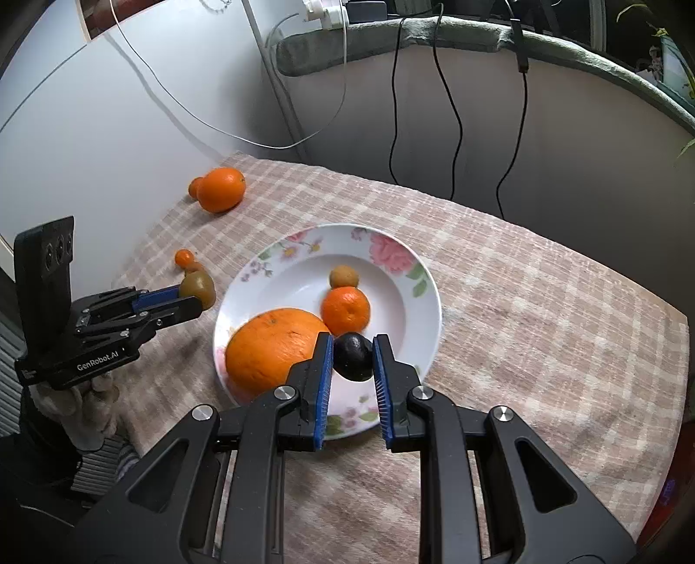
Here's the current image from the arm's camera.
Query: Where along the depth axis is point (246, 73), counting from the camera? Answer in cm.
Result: around 41 centimeters
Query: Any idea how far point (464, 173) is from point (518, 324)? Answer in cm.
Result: around 27 centimeters
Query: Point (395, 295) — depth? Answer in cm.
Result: around 20 centimeters
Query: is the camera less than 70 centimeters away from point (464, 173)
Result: yes
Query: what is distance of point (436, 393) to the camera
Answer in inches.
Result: around 3 inches
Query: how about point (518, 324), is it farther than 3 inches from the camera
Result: yes
